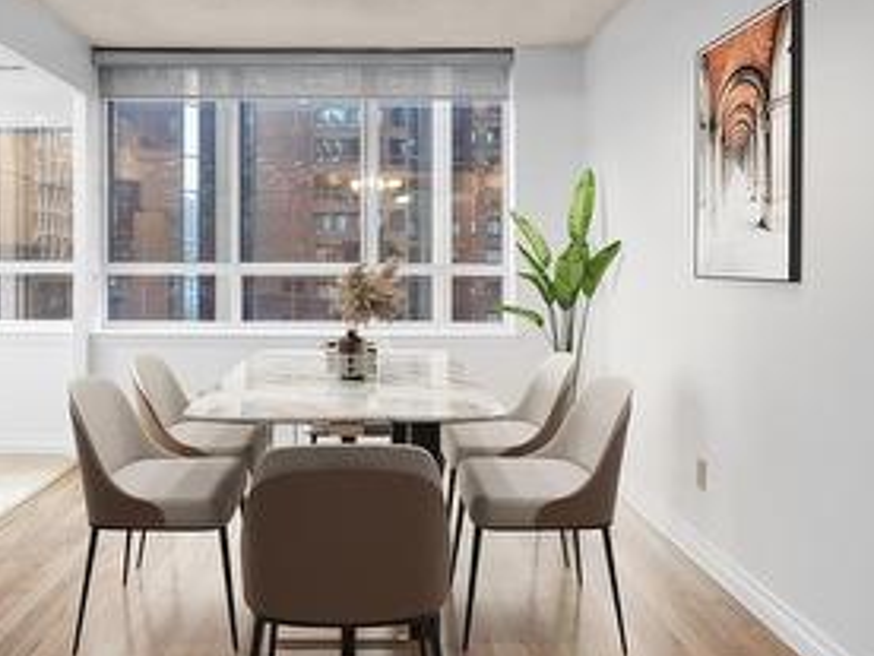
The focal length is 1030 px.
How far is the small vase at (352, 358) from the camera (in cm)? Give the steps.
Endpoints: (351, 328), (350, 381)
Physical size ≈ 18.4 cm
Size in pixels = √((351 - 350)² + (381 - 328)²) = 53 px
Distance from the camera = focal length × physical size / size in pixels = 1030 × 18.4 / 53 = 357.6 cm
